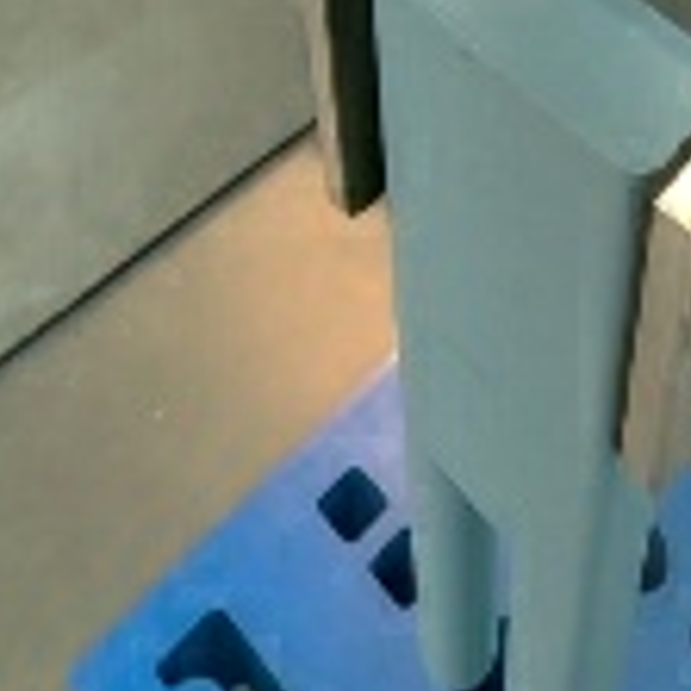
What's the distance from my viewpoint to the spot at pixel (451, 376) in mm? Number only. 157
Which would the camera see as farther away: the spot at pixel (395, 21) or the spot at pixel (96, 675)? spot at pixel (96, 675)
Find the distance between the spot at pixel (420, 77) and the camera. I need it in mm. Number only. 130
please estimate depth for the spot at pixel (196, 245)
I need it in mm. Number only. 558
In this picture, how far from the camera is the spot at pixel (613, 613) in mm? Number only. 162
